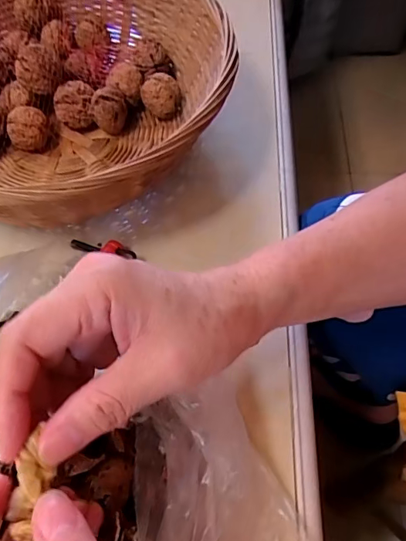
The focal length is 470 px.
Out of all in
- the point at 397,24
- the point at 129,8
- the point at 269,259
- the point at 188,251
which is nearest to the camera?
the point at 269,259

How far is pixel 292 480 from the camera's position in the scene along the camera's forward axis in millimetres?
252

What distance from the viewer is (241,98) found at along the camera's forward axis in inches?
16.72

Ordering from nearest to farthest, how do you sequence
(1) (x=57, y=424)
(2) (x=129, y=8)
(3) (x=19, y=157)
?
(1) (x=57, y=424) < (3) (x=19, y=157) < (2) (x=129, y=8)

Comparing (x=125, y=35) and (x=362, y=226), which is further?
(x=125, y=35)

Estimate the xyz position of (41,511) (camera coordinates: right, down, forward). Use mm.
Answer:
(-57, 85, 154)

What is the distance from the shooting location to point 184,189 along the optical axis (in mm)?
369

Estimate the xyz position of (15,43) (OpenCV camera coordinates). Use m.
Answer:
(-0.164, -0.197, 0.409)

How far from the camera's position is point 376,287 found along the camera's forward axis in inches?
10.35

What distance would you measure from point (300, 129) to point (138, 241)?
956mm

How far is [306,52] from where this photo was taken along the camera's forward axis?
3.957 feet

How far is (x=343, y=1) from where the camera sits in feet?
3.99

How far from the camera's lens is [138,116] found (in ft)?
1.31

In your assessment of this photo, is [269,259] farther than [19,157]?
No

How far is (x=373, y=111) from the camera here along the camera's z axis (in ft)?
4.29

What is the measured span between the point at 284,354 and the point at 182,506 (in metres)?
0.12

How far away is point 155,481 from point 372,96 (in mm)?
1310

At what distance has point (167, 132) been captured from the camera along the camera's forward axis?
1.279ft

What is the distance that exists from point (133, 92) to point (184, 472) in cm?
29.5

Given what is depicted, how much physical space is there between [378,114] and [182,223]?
113.0 centimetres

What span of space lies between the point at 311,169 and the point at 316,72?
11.48 inches

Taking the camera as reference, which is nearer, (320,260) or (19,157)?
(320,260)

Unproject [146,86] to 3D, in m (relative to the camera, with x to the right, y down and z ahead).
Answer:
(-0.046, -0.144, 0.378)
